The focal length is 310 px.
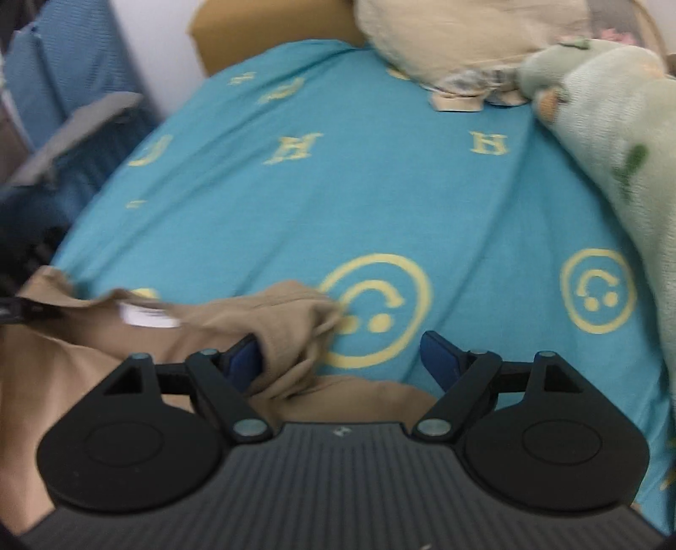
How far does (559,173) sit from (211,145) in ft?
1.178

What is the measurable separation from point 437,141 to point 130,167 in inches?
14.60

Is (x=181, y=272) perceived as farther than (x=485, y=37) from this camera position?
No

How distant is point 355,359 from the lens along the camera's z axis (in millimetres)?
158

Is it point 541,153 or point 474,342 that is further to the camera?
point 541,153

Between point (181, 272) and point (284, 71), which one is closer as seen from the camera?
point (181, 272)

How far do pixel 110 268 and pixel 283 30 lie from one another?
1.802 feet

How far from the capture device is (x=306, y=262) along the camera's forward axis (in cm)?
20.0

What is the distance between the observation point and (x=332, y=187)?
237mm

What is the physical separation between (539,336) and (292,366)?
13.9 centimetres

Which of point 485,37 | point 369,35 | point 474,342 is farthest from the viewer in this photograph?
point 369,35

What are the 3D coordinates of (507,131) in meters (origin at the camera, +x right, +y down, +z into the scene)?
(0.162, -0.130, 0.260)

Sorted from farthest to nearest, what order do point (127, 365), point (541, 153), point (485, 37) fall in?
point (485, 37)
point (541, 153)
point (127, 365)

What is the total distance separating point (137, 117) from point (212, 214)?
0.824 meters

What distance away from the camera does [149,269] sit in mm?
223

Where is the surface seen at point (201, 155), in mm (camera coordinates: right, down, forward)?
(-152, -117, 299)

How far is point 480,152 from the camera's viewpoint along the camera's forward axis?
243 millimetres

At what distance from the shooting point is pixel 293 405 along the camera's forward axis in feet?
0.398

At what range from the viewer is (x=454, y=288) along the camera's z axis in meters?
0.174

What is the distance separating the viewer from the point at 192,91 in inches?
30.54

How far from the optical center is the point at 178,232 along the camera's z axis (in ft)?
0.783

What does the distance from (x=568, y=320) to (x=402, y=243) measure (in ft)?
0.403

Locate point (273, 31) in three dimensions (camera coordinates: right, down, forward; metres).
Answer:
(-0.141, -0.471, 0.501)
